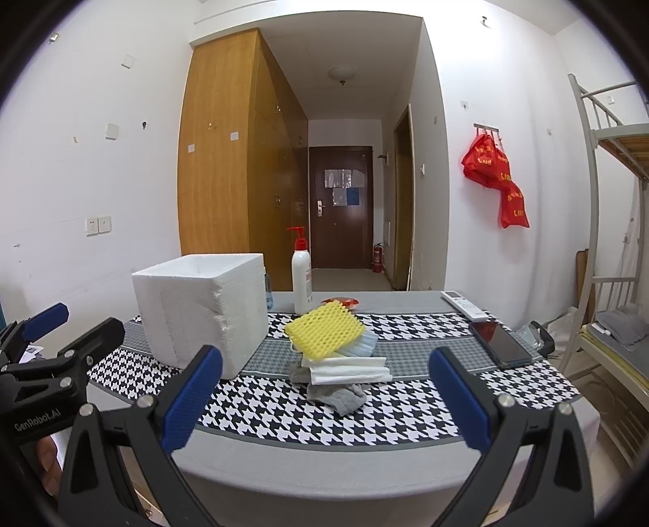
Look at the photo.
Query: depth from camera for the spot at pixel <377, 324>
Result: ~50.3 cm
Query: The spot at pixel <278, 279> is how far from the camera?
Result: ~231.7 cm
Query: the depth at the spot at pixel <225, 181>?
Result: ~148.0 cm
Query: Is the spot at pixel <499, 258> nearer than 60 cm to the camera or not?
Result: No
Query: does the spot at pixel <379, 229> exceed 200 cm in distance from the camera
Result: Yes
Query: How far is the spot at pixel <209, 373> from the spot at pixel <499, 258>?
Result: ~171.5 cm
